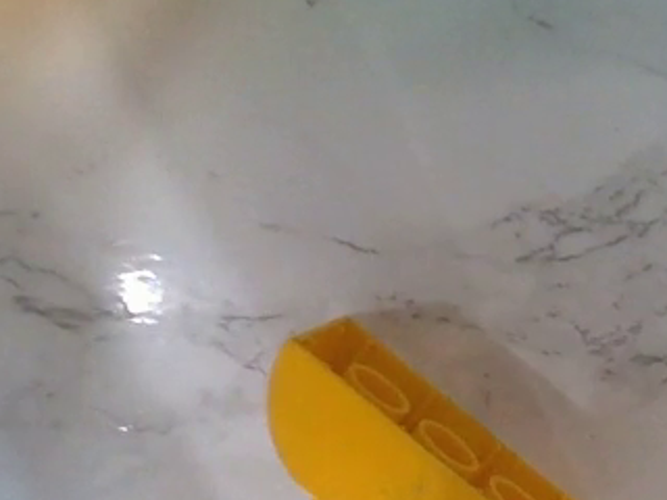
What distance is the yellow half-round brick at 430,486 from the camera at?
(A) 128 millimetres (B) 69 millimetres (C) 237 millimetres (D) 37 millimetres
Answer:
A
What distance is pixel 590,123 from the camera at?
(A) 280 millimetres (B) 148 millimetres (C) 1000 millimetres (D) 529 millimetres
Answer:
B
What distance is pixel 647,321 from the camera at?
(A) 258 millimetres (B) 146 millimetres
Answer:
B
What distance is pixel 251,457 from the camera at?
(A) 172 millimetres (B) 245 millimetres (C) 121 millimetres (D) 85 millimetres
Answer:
A
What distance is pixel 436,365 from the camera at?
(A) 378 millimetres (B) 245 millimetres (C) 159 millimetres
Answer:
C
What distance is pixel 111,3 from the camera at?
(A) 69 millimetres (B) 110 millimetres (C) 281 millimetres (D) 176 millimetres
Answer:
D
